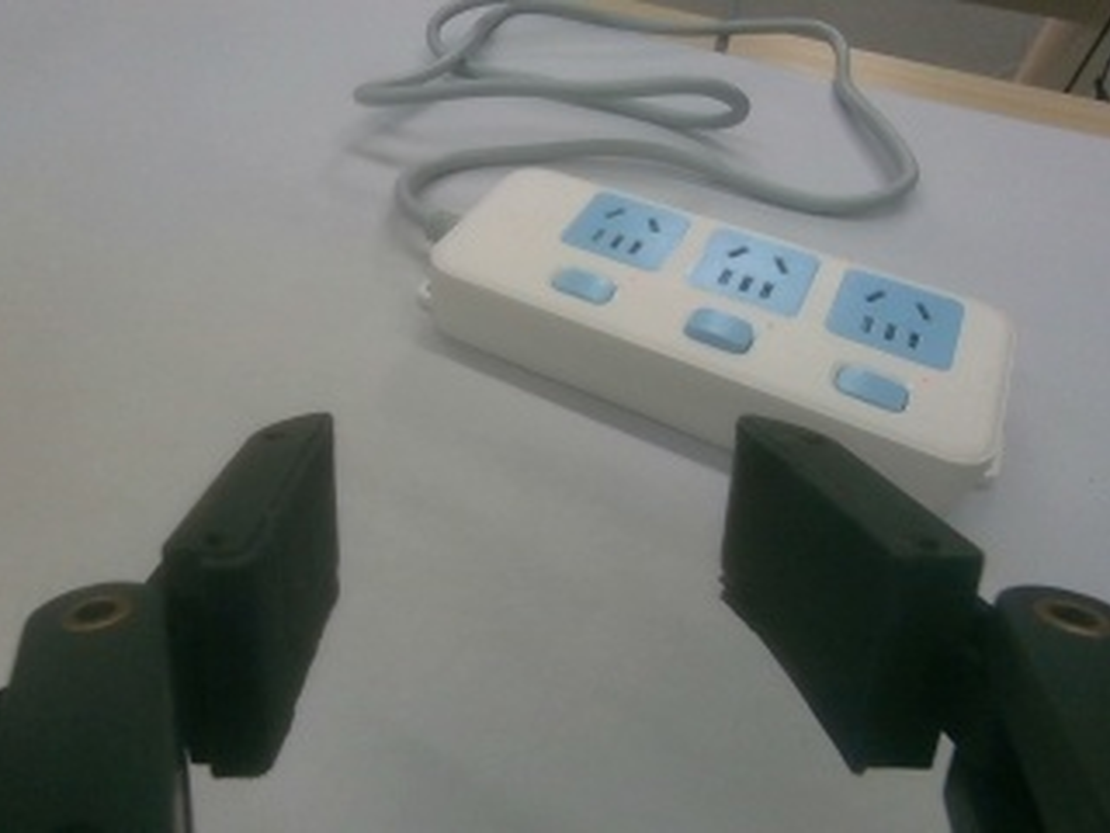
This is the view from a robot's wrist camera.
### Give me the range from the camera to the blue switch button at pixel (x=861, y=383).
Roughly 0.198m from the viewpoint.

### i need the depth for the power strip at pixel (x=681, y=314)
Maybe 0.216m.

